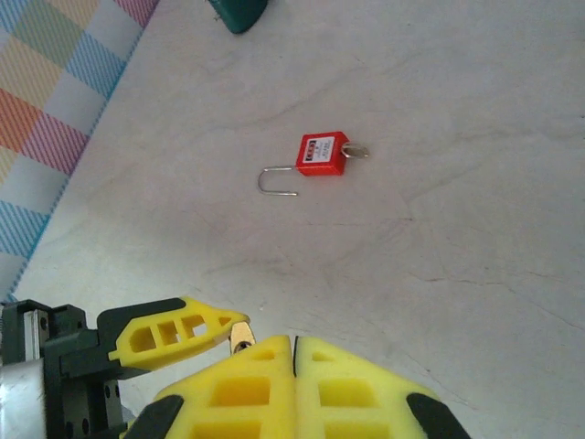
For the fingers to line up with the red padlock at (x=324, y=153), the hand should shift 3 centimetres right.
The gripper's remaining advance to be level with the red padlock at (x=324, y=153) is 27 centimetres.
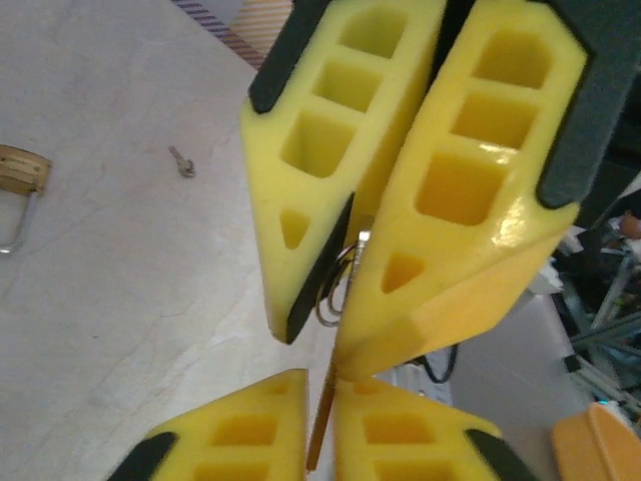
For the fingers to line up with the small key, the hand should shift 11 centimetres left.
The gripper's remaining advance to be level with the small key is 28 centimetres.
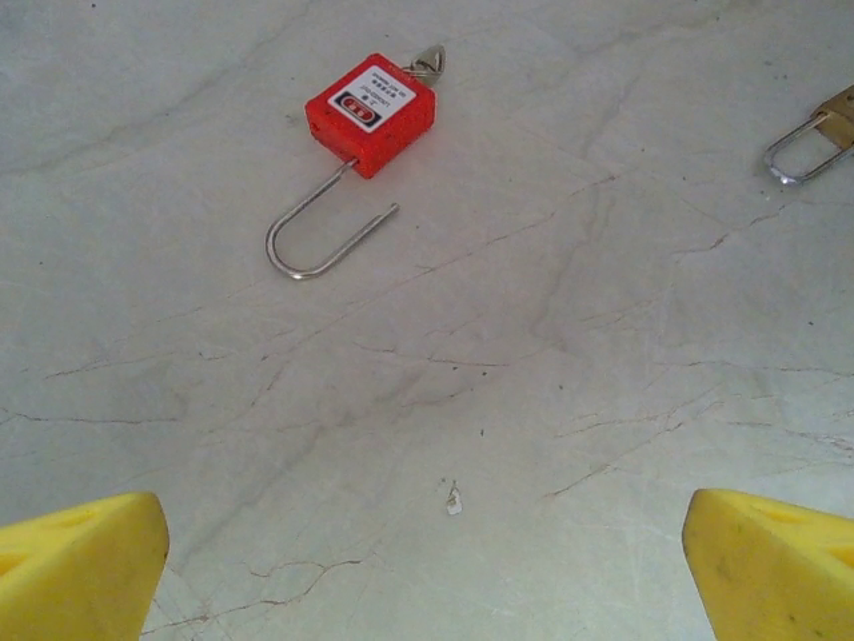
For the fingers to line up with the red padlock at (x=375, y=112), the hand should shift 2 centimetres left.
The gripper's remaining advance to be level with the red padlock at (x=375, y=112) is 18 centimetres.
